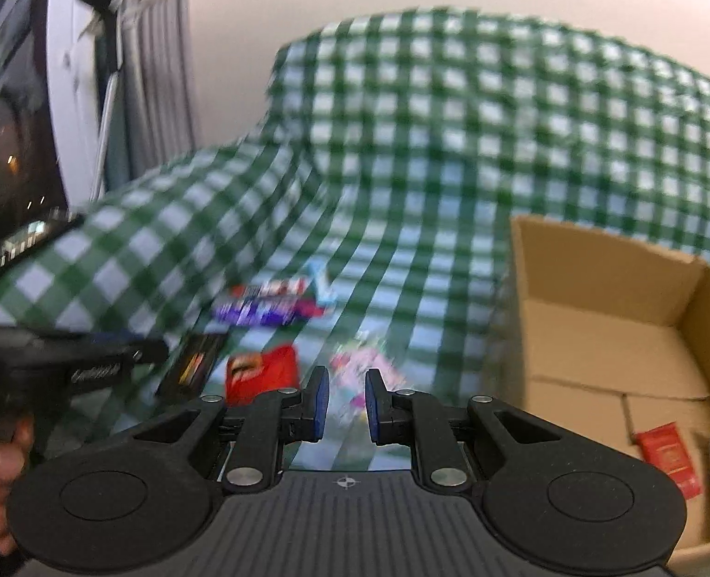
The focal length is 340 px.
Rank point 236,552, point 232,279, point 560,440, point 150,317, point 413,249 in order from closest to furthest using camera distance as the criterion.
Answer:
point 236,552, point 560,440, point 150,317, point 232,279, point 413,249

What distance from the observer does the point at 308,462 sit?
25.3 cm

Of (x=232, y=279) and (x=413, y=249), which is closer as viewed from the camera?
(x=232, y=279)

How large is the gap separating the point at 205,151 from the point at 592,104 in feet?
2.177

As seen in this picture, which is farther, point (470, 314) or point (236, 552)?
point (470, 314)

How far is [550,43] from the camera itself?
0.413 m

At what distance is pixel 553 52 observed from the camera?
41.7 cm

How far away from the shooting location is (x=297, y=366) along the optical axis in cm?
34.4

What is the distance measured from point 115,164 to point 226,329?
2.046 ft

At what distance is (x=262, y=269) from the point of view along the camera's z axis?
1.715 ft

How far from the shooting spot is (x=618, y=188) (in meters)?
0.449

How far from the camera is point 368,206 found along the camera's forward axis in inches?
23.95

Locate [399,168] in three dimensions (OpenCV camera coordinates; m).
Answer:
(0.078, -0.207, 0.574)

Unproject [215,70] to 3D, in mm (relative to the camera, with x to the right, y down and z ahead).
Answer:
(-401, -635, 801)

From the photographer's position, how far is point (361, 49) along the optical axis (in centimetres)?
52.9

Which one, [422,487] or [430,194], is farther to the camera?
[430,194]

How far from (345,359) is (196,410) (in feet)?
0.847

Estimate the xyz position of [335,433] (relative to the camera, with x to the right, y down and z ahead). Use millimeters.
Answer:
(-16, 123, 275)

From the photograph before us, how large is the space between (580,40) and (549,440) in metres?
0.674

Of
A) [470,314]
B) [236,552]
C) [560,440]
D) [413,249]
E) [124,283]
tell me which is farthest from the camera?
[413,249]

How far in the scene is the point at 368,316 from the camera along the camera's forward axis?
0.419 metres

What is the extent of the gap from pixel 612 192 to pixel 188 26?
3.790 feet

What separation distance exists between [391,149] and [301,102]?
0.196 meters
